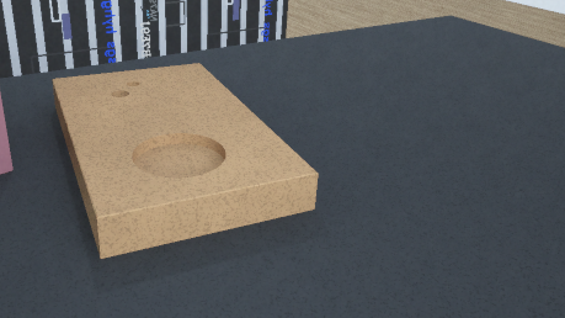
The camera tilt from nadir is 61 deg.
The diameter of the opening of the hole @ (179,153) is 4.6 centimetres.
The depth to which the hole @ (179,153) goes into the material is 0.6 centimetres.
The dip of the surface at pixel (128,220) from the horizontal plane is 90 deg.
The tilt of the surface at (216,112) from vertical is 90 deg.
